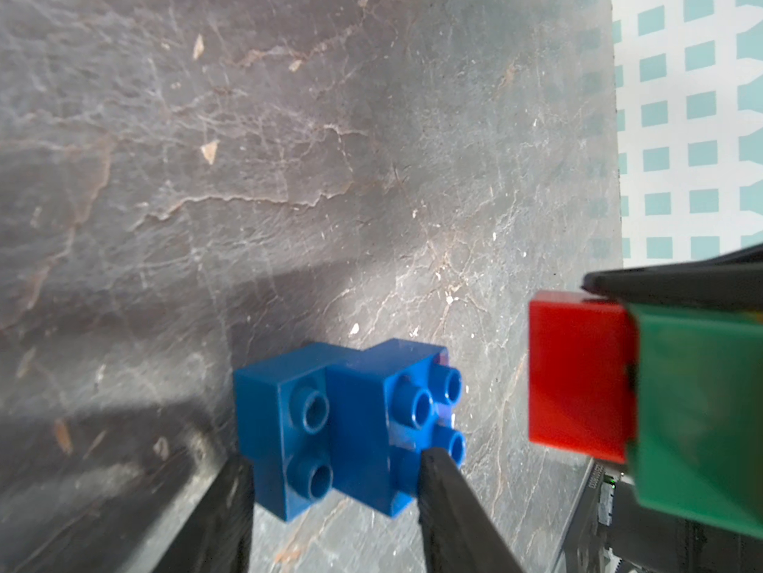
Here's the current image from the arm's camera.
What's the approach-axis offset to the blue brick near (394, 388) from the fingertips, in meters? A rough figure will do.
0.01

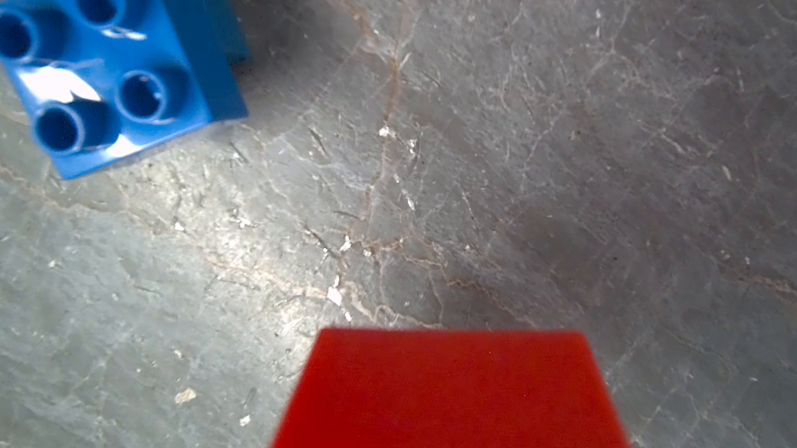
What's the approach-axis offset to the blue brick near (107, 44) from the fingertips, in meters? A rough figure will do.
0.03

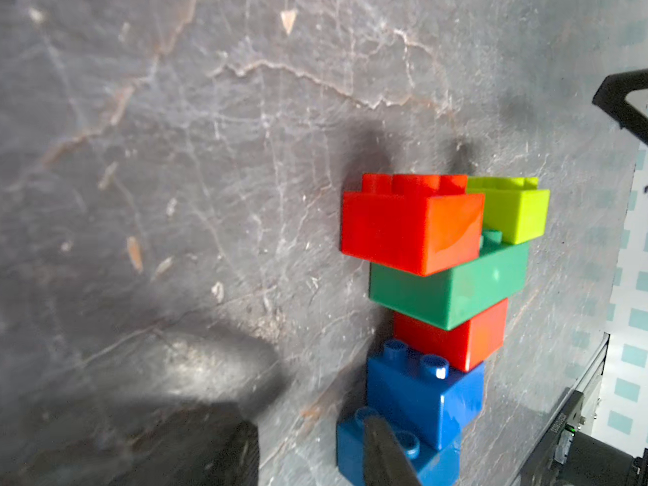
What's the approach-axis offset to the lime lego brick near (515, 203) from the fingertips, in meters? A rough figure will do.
0.05

